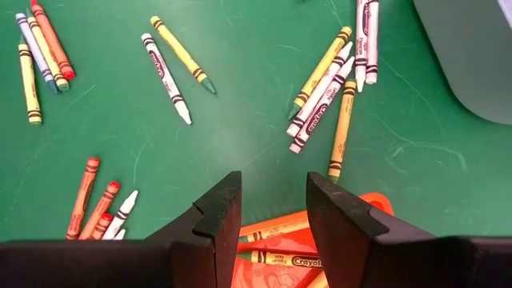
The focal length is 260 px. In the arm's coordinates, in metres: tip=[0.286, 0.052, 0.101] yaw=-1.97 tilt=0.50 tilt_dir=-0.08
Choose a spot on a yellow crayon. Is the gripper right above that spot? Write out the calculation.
Yellow crayon: at (184, 56)
Going straight down, the gripper lands at: (289, 180)
Error right in the picture: about -0.089 m
Error up in the picture: about 0.106 m
Picture right, in the arm's axes = (cos(yaw), sin(yaw)) = (cos(-1.97), sin(-1.97)) = (-0.389, -0.921)
Picture up, in the arm's axes = (-sin(yaw), cos(yaw)) = (0.921, -0.389)
Move = error right * picture right + error up * picture up = -0.089 * (-0.389, -0.921) + 0.106 * (0.921, -0.389) = (0.132, 0.041) m
New position = tip + move = (0.286, 0.052) + (0.132, 0.041) = (0.418, 0.093) m
Length of the move = sqrt(0.132^2 + 0.041^2) = 0.138 m
Lined up (within 0.02 m)? 0.138 >= 0.02, so no
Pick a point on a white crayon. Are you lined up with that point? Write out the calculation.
White crayon: at (301, 117)
Going straight down, the gripper lands at: (289, 180)
Error right in the picture: about 0.010 m
Error up in the picture: about 0.050 m
Picture right, in the arm's axes = (cos(yaw), sin(yaw)) = (cos(-1.97), sin(-1.97)) = (-0.389, -0.921)
Picture up, in the arm's axes = (-sin(yaw), cos(yaw)) = (0.921, -0.389)
Move = error right * picture right + error up * picture up = 0.010 * (-0.389, -0.921) + 0.050 * (0.921, -0.389) = (0.042, -0.029) m
New position = tip + move = (0.286, 0.052) + (0.042, -0.029) = (0.328, 0.023) m
Length of the move = sqrt(0.042^2 + (-0.029)^2) = 0.051 m
Lined up (within 0.02 m)? 0.051 >= 0.02, so no
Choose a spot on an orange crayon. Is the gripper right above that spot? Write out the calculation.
Orange crayon: at (93, 162)
Going straight down, the gripper lands at: (289, 180)
Error right in the picture: about -0.169 m
Error up in the picture: about 0.014 m
Picture right, in the arm's axes = (cos(yaw), sin(yaw)) = (cos(-1.97), sin(-1.97)) = (-0.389, -0.921)
Picture up, in the arm's axes = (-sin(yaw), cos(yaw)) = (0.921, -0.389)
Move = error right * picture right + error up * picture up = -0.169 * (-0.389, -0.921) + 0.014 * (0.921, -0.389) = (0.079, 0.150) m
New position = tip + move = (0.286, 0.052) + (0.079, 0.150) = (0.365, 0.202) m
Length of the move = sqrt(0.079^2 + 0.150^2) = 0.170 m
Lined up (within 0.02 m)? 0.170 >= 0.02, so no
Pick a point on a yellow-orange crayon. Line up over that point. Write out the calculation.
Yellow-orange crayon: at (26, 55)
Going straight down, the gripper lands at: (289, 180)
Error right in the picture: about -0.243 m
Error up in the picture: about 0.113 m
Picture right, in the arm's axes = (cos(yaw), sin(yaw)) = (cos(-1.97), sin(-1.97)) = (-0.389, -0.921)
Picture up, in the arm's axes = (-sin(yaw), cos(yaw)) = (0.921, -0.389)
Move = error right * picture right + error up * picture up = -0.243 * (-0.389, -0.921) + 0.113 * (0.921, -0.389) = (0.199, 0.180) m
New position = tip + move = (0.286, 0.052) + (0.199, 0.180) = (0.485, 0.232) m
Length of the move = sqrt(0.199^2 + 0.180^2) = 0.268 m
Lined up before moving (within 0.02 m)? 0.268 >= 0.02, so no
